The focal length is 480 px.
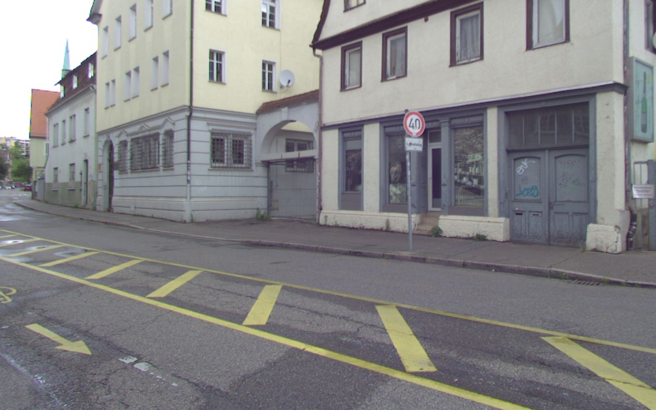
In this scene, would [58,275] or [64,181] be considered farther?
[64,181]

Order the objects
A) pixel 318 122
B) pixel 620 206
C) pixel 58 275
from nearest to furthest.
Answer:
pixel 58 275 → pixel 620 206 → pixel 318 122

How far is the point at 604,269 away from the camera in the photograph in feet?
28.3

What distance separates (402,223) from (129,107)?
15.8 metres

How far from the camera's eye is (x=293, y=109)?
751 inches

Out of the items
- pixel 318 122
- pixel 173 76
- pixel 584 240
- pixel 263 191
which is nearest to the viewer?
pixel 584 240

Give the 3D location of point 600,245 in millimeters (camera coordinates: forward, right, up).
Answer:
(10319, 5978, -876)

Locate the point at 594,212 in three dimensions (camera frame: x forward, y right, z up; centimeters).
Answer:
(1064, 603, -16)

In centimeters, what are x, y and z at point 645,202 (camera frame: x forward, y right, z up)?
(1122, 762, 5)

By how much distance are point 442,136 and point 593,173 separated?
14.1ft

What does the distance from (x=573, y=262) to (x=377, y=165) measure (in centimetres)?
744

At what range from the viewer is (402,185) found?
15.1 meters

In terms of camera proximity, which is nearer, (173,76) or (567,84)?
(567,84)

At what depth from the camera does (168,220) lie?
792 inches

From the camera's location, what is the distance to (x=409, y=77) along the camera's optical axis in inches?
568

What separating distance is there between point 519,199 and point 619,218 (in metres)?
2.46

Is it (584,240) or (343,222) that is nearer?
(584,240)

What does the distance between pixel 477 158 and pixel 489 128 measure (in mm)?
933

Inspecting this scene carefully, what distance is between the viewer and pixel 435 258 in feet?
33.2

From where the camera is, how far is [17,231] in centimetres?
1692

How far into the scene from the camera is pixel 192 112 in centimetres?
1918

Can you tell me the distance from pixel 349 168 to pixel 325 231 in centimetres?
245

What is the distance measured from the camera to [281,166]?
22.0 m
